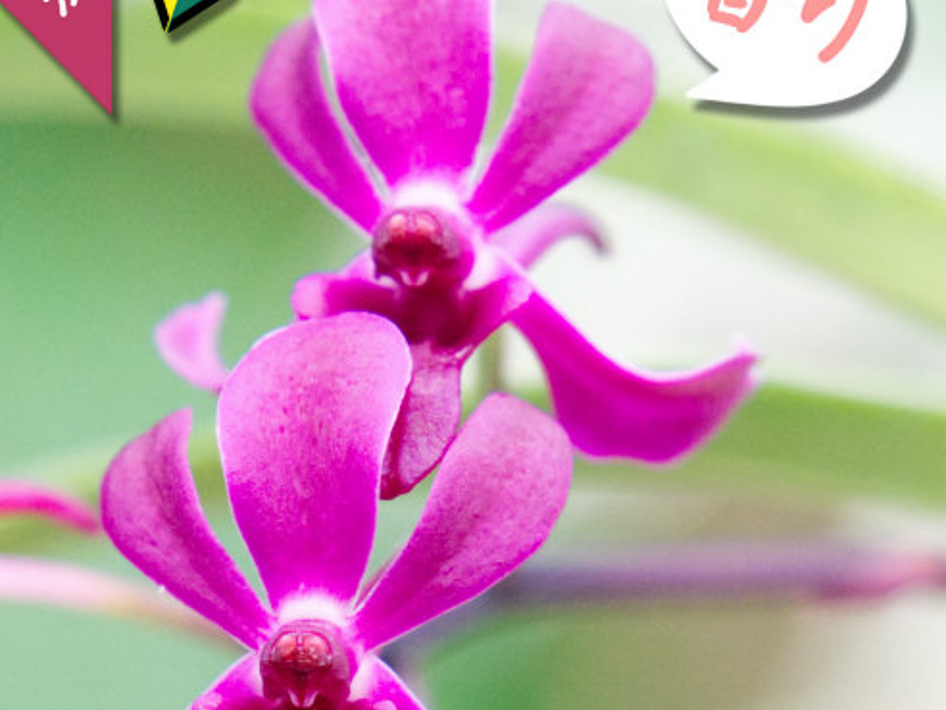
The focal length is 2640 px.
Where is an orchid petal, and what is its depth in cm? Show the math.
Location: (310, 449)
Edge pixels: (275, 607), (333, 318)
Size in pixels = sqrt((333 - 275)**2 + (607 - 318)**2) = 295 px
Real size ~ 1.4 cm
Distance from the camera = focal length * real size / size in pixels = 2640 * 1.4 / 295 = 12.5 cm
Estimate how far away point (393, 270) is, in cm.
12.8
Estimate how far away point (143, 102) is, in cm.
17.2
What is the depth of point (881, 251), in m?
0.172
